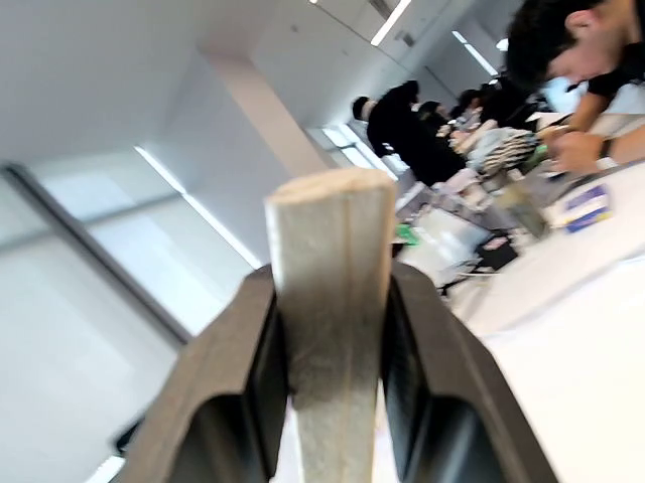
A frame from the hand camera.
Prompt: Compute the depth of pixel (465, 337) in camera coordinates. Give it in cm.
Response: About 6.2 cm

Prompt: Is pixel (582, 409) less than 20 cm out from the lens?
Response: No

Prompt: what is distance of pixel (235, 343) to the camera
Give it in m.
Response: About 0.061 m

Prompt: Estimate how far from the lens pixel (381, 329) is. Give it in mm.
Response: About 74 mm

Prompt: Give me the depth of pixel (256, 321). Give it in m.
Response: About 0.065 m

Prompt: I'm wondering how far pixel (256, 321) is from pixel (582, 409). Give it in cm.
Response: About 41.8 cm

